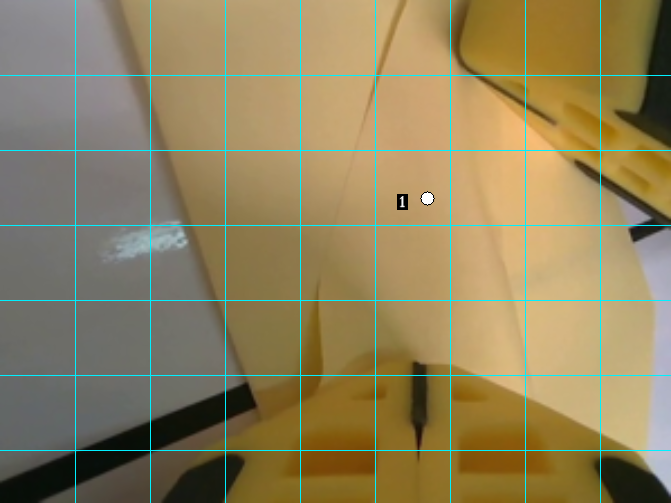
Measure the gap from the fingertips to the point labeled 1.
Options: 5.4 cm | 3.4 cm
3.4 cm
